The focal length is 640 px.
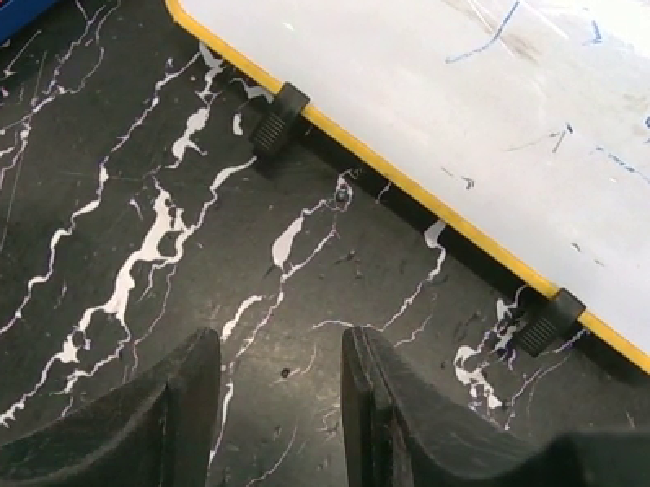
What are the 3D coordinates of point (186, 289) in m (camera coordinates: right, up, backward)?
(-0.063, -0.021, -0.292)

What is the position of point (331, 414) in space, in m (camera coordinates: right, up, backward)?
(0.003, -0.076, -0.283)

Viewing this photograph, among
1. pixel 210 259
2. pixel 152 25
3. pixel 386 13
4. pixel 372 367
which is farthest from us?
pixel 152 25

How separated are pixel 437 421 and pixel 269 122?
0.21m

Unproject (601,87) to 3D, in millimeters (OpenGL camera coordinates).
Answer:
(111, 62, -258)

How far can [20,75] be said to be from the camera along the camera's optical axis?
0.31 meters

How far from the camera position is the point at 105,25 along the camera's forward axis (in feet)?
1.06

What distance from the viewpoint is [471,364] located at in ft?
0.96

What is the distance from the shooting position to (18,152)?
303 mm

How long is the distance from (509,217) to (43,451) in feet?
0.77

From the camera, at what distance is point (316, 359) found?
0.947 ft

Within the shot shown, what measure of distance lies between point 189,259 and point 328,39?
11.6 centimetres

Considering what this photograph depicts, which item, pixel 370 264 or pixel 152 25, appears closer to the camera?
pixel 370 264

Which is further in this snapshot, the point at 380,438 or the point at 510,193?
the point at 510,193

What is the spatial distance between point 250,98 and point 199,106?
0.083 feet

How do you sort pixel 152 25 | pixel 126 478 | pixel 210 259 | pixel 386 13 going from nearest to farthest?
1. pixel 126 478
2. pixel 386 13
3. pixel 210 259
4. pixel 152 25

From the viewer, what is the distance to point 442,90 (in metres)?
0.27

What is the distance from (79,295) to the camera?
0.943 ft

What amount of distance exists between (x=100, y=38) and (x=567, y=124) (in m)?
0.23

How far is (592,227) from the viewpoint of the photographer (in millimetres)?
269

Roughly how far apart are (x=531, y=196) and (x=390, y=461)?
0.21 m

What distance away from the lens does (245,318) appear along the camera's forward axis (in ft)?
0.95

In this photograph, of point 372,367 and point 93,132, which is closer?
point 372,367
